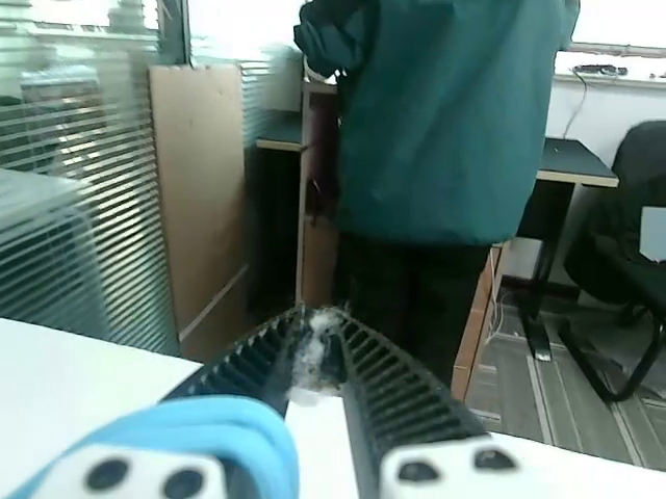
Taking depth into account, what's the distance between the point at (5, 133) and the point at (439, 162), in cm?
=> roughly 74.4 centimeters
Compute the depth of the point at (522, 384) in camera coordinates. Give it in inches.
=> roughly 67.6 inches
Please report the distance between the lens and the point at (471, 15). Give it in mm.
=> roughly 753 millimeters
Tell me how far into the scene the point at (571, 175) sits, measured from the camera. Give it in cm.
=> roughly 155.5 centimeters
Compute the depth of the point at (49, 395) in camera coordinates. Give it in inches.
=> roughly 18.4 inches
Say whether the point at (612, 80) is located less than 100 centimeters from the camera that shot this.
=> no
